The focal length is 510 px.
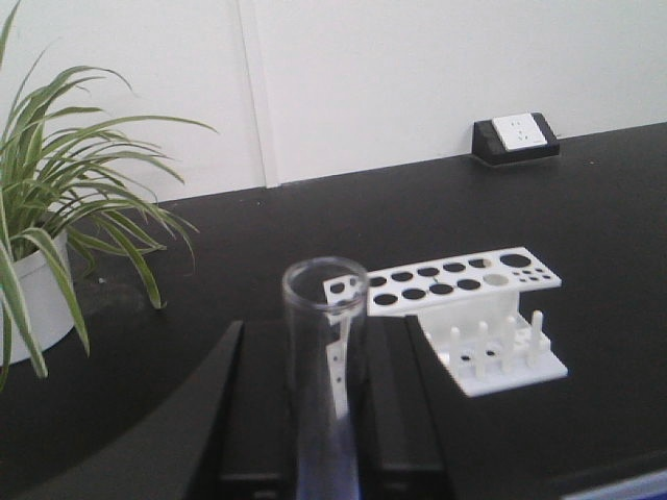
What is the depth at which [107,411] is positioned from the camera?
1.714 ft

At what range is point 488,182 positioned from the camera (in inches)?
37.59

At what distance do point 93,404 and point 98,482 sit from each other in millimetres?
535

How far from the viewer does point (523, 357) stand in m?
0.533

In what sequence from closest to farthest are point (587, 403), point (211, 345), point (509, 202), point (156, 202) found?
1. point (587, 403)
2. point (211, 345)
3. point (509, 202)
4. point (156, 202)

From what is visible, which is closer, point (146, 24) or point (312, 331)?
point (312, 331)

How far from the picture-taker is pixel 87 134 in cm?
57.5

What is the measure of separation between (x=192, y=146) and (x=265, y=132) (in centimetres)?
14.1

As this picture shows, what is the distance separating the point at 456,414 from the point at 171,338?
585mm

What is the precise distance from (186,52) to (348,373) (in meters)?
0.911

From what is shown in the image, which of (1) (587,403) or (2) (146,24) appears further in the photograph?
(2) (146,24)

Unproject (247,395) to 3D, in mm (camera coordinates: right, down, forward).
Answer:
(-13, 30, 93)

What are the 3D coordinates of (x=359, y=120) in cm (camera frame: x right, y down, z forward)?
(7.3, -21.7, 102.5)

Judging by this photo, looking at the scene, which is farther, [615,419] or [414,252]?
[414,252]

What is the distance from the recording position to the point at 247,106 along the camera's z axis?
38.13 inches

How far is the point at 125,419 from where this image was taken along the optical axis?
0.513 metres

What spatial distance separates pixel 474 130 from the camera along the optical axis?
108.2 centimetres

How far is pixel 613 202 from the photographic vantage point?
32.90 inches

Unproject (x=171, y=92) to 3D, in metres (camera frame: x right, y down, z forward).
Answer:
(-0.272, -0.247, 0.931)

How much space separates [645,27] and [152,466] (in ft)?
4.217

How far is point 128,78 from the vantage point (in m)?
0.907

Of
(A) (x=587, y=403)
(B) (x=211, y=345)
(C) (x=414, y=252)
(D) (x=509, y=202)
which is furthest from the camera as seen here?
(D) (x=509, y=202)

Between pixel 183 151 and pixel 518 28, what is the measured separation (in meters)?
0.689
